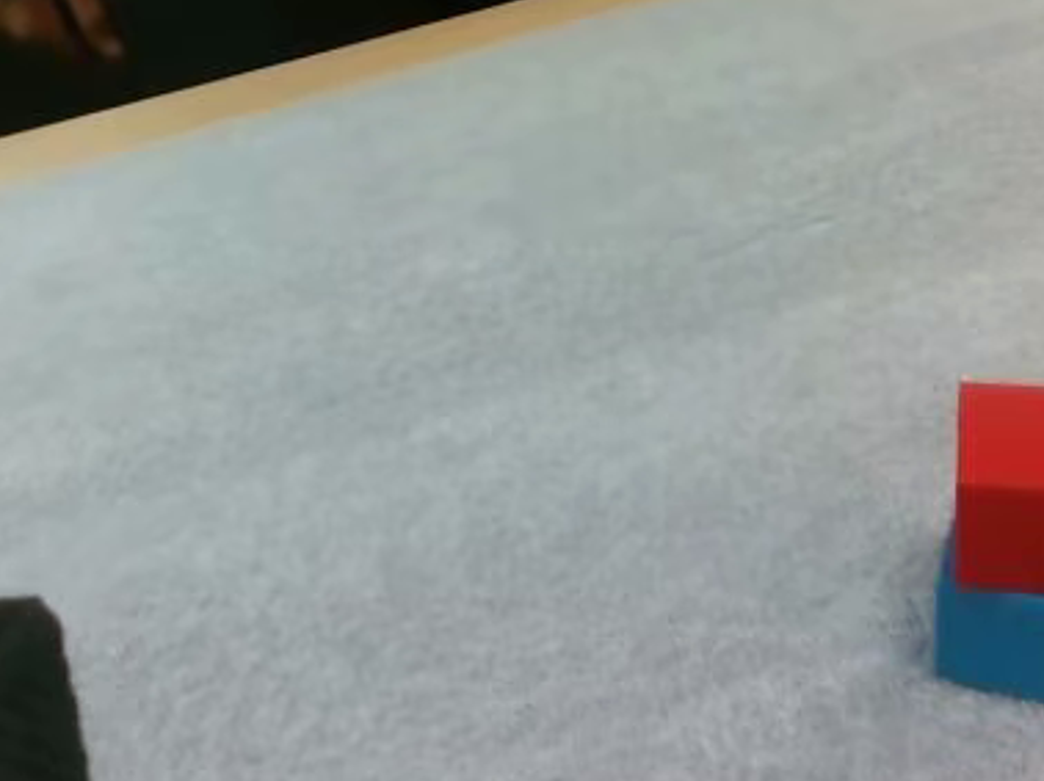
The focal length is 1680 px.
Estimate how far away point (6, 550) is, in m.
0.559
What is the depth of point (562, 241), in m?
0.650
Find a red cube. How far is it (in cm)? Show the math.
Pixel: (1034, 442)
Edge pixels: (1034, 593), (1040, 386)
Size in pixels = sqrt((1040 - 1034)^2 + (593 - 386)^2) = 207 px
Real size: about 5.2 cm
Depth = focal length * real size / size in pixels = 1680 * 5.2 / 207 = 42.2 cm
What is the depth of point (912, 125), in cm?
67.5
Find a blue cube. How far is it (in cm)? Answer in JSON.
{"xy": [1017, 644], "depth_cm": 44.3}
